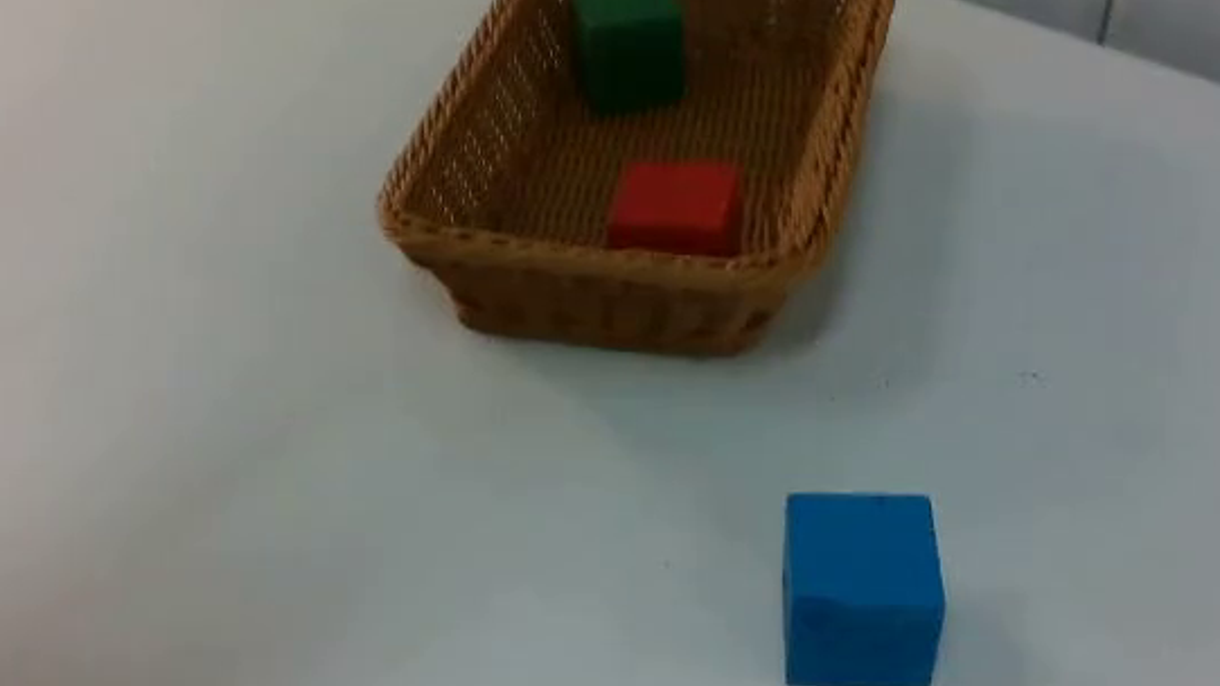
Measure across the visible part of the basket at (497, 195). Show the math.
Physical span ~ 19.6 cm
Opposite edges: (429, 109), (856, 160)
Span in the image = sqrt((856 - 429)**2 + (160 - 109)**2) = 430 px
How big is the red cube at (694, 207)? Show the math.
Physical span ~ 5.4 cm
Opposite edges: (611, 204), (741, 210)
Span in the image = sqrt((741 - 611)**2 + (210 - 204)**2) = 130 px
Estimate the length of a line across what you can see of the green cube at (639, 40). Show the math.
Physical span ~ 5.4 cm
Opposite edges: (575, 48), (682, 36)
Span in the image = sqrt((682 - 575)**2 + (48 - 36)**2) = 108 px
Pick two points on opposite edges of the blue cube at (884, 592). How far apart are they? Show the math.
Physical span ~ 5.0 cm
Opposite edges: (785, 592), (943, 592)
Span in the image = 943 - 785 = 158 px
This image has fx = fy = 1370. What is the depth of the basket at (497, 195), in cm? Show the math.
Distance = focal length * physical span / span in the image = 1370 * 19.6 / 430 = 62.4 cm
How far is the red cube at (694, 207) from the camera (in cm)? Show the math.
Distance = focal length * physical span / span in the image = 1370 * 5.4 / 130 = 56.9 cm
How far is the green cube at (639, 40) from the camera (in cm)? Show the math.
Distance = focal length * physical span / span in the image = 1370 * 5.4 / 108 = 68.5 cm
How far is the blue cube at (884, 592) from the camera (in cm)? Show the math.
Distance = focal length * physical span / span in the image = 1370 * 5.0 / 158 = 43.4 cm
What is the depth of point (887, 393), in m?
0.577
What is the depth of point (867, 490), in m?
0.540
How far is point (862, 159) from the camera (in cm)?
69.5
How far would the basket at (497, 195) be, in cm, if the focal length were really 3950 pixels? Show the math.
Distance = focal length * physical span / span in the image = 3950 * 19.6 / 430 = 180.0 cm
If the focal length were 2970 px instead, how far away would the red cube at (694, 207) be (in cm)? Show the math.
Distance = focal length * physical span / span in the image = 2970 * 5.4 / 130 = 123.4 cm
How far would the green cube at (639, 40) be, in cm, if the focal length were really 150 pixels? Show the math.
Distance = focal length * physical span / span in the image = 150 * 5.4 / 108 = 7.5 cm
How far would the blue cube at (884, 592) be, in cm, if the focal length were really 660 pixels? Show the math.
Distance = focal length * physical span / span in the image = 660 * 5.0 / 158 = 20.9 cm
